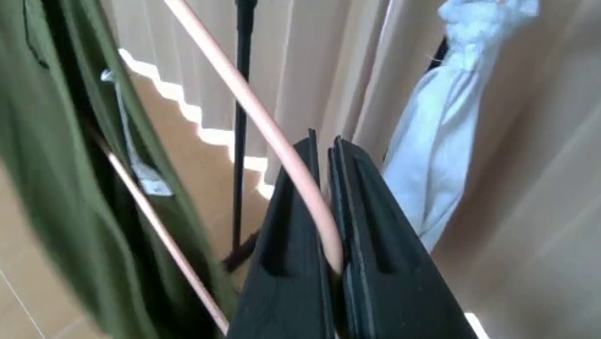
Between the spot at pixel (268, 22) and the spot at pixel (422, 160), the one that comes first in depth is the spot at pixel (422, 160).
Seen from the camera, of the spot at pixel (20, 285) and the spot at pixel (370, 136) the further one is the spot at pixel (20, 285).
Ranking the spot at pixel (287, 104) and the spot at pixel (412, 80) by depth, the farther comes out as the spot at pixel (287, 104).
